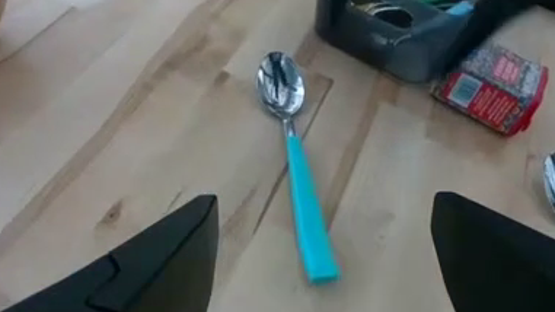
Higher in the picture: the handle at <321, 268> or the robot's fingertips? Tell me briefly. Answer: In the picture, the robot's fingertips appear higher than the handle at <321, 268>.
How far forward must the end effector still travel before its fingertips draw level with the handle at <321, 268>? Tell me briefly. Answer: Something like 5.5 inches.
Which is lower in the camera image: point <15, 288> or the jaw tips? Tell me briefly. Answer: In the camera image, point <15, 288> appears lower than the jaw tips.
